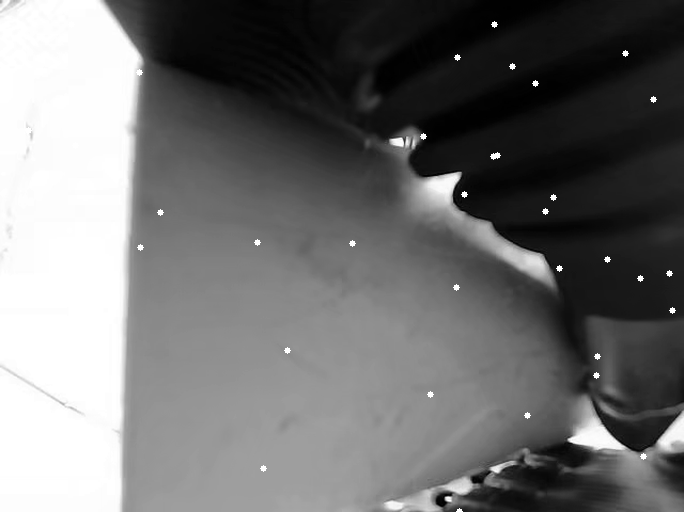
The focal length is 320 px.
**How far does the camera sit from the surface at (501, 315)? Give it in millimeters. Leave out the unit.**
79

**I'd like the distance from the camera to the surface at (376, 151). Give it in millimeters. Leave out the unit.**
66

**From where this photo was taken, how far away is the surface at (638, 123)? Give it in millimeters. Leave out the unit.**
43

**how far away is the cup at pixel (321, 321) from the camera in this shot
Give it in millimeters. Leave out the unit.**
60

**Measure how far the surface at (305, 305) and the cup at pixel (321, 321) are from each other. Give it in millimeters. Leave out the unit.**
4

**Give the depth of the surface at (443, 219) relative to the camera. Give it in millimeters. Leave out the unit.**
73

